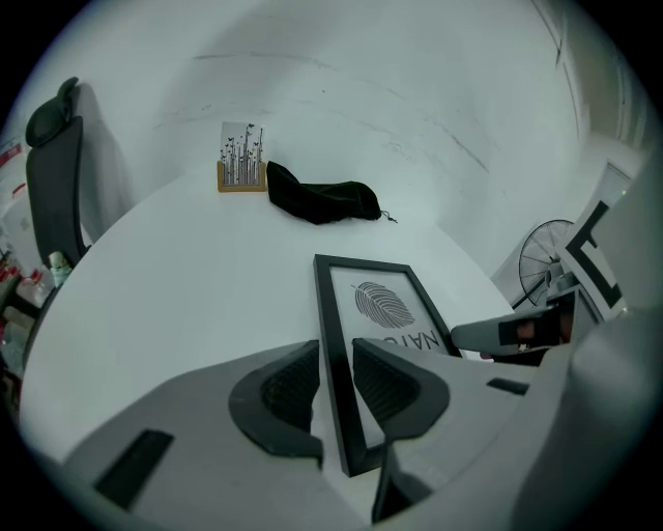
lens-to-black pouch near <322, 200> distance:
26.9 cm
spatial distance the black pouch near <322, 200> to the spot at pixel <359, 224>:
10.1 cm
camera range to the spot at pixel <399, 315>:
15.2 cm
